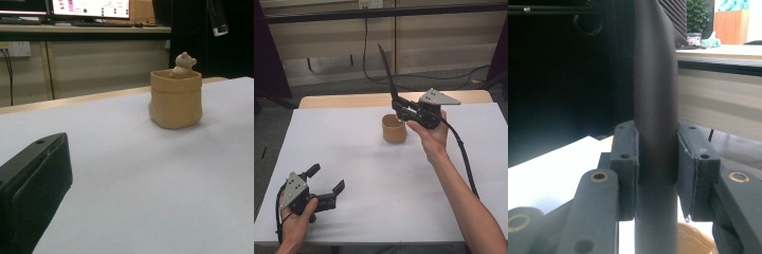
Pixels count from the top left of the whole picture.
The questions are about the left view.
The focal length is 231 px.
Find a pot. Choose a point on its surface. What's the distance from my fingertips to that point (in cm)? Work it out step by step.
Where the fingertips would meet: at (174, 142), depth ≈ 11.4 cm
Pot: at (175, 100), depth ≈ 32.5 cm
Forward = object depth - fingertip depth = 32.5 - 11.4 = 21.1 cm
Right of the fingertips ≈ 1.9 cm
Down from the fingertips ≈ -4.6 cm
Distance = √(forward² + right² + down²) = √(21.1² + 1.9² + (-4.6)²) = 21.7 cm
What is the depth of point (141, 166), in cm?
26.0
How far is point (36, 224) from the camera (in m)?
0.068
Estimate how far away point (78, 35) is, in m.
1.055
